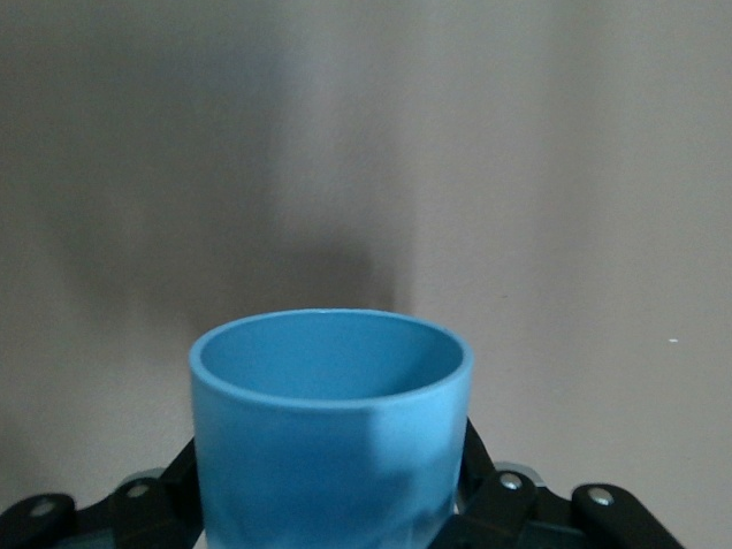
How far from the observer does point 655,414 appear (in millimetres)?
231

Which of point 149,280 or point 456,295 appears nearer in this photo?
point 149,280

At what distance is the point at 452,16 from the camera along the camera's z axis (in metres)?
0.209

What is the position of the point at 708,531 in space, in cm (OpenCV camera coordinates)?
(18.7, 14.0, 24.0)

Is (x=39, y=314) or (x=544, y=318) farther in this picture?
(x=544, y=318)

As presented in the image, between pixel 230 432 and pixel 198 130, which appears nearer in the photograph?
pixel 230 432

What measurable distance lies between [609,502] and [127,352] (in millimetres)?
178

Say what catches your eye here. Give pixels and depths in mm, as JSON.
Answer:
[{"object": "cup", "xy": [330, 437], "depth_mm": 94}]

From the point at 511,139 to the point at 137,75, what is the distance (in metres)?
0.168

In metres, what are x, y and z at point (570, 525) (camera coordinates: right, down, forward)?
(0.048, 0.059, 0.102)

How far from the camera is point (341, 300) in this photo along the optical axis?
0.664 feet

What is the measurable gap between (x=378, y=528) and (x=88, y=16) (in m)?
0.215

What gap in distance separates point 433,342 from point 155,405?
0.121 m

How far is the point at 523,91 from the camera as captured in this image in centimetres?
21.3

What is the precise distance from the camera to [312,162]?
0.648 ft

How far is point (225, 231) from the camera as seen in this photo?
0.192m

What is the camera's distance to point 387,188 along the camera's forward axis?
20.2 cm

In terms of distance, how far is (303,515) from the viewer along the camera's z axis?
0.097 meters
